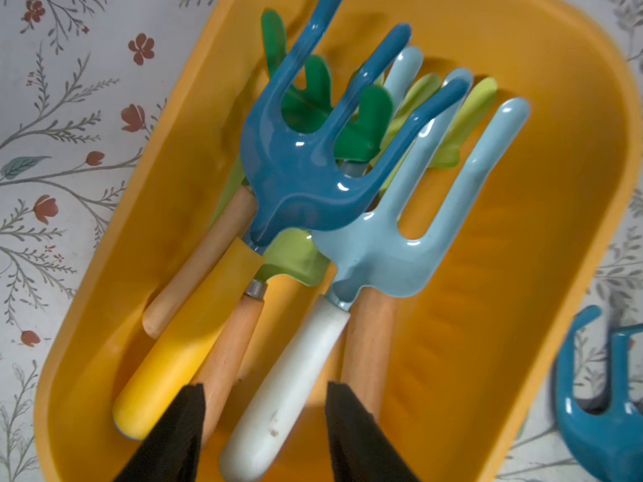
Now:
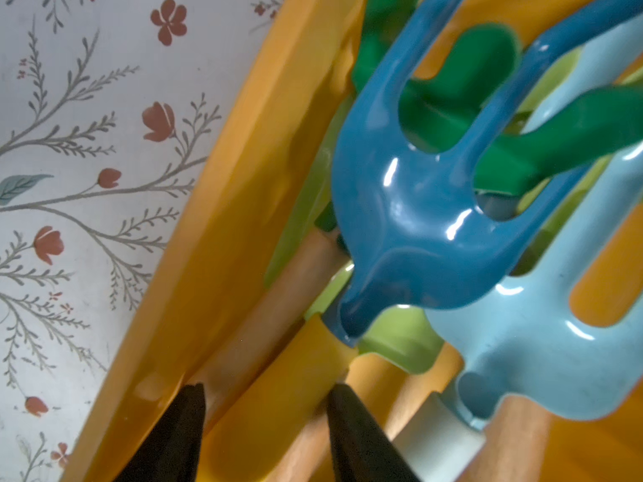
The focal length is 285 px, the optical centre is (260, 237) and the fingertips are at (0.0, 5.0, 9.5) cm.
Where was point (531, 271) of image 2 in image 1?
[375, 209]
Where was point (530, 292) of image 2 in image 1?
[376, 222]
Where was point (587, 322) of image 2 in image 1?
[407, 238]
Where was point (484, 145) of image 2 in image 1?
[339, 128]
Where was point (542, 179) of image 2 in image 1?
[379, 150]
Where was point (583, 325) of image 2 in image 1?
[405, 239]
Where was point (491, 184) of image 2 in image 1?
[349, 154]
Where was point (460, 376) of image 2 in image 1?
[335, 279]
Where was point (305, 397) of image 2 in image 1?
[233, 289]
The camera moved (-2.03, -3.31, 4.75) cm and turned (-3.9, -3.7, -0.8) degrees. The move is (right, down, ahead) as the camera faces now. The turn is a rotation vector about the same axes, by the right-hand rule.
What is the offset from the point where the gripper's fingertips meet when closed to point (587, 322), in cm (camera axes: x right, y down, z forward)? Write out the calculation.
Match in image 1: (407, 238)
Lens distortion: small
Without the rotation = (407, 238) rotated by (3.9, 3.7, 0.8) degrees = (432, 221)
Disparity in x = 432 - 587 = -155 px
Pixels from centre = 432 - 260 = 172 px
Depth = (focal length * move right - pixels from centre * move ahead) / disparity = (285 * (-2.03) - 172 * 4.75) / (-155) = (-578.55 - 817) / (-155) = -1395.55 / (-155) = 9.0 cm
Right of the camera ~ 10.5 cm
Down from the camera ~ 2.5 cm
From the fingertips = (right, down, depth) - fingertips = (10.5, 2.5, 9.0) - (0.0, 5.0, 9.5) = (10.5, -2.5, -0.5) cm
Between the fingers? no
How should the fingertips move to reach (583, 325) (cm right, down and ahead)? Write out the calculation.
Match in image 1: (405, 239)
Lens distortion: small
Without the rotation = (405, 239) rotated by (3.9, 3.7, 0.8) degrees = (429, 222)
Disparity in x = 429 - 583 = -154 px
Pixels from centre = 429 - 260 = 169 px
Depth = (focal length * move right - pixels from centre * move ahead) / disparity = (285 * (-2.03) - 169 * 4.75) / (-154) = (-578.55 - 802.75) / (-154) = -1381.3 / (-154) = 9.0 cm
Right of the camera ~ 10.2 cm
Down from the camera ~ 2.6 cm
From the fingertips = (right, down, depth) - fingertips = (10.2, 2.6, 9.0) - (0.0, 5.0, 9.5) = (10.2, -2.4, -0.5) cm
Between the fingers? no
